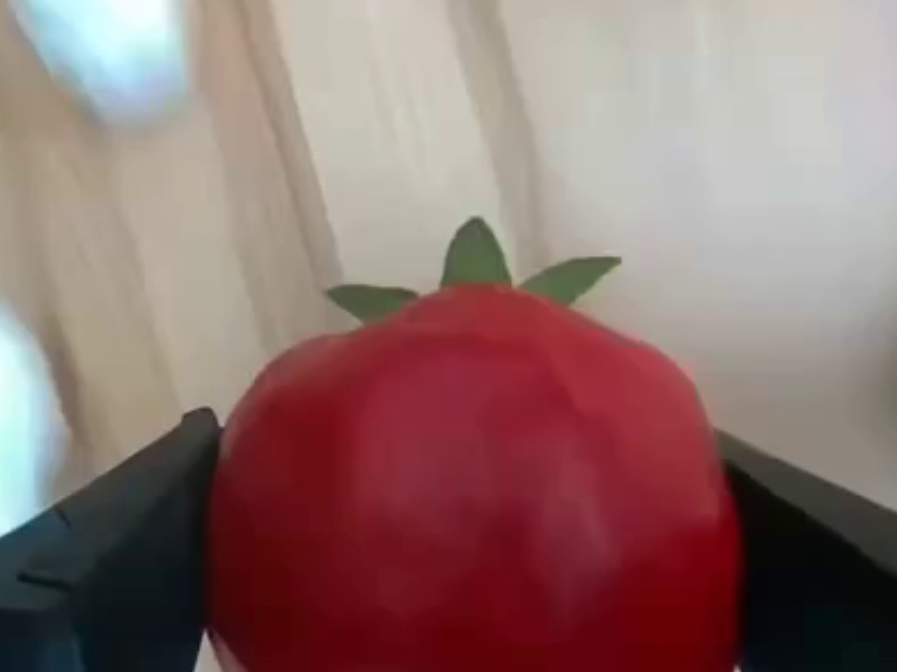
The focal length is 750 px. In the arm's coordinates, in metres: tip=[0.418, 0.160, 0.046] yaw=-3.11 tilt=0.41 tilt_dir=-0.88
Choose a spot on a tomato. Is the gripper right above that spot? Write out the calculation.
Tomato: at (476, 510)
Spot straight below the gripper: (478, 453)
Offset right in the picture ≈ 0.006 m
Offset up in the picture ≈ 0.003 m
Picture right, in the arm's axes = (cos(yaw), sin(yaw)) = (cos(-3.11), sin(-3.11)) = (-1.000, -0.032)
Picture up, in the arm's axes = (-sin(yaw), cos(yaw)) = (0.032, -1.000)
Move = offset right × picture right + offset up × picture up = 0.006 × (-1.000, -0.032) + 0.003 × (0.032, -1.000) = (-0.006, -0.003) m
New position = tip + move = (0.418, 0.160) + (-0.006, -0.003) = (0.412, 0.157) m
Length of the move = √((-0.006)² + (-0.003)²) = 0.007 m
Lined up (within 0.02 m)? 0.007 < 0.02, so yes
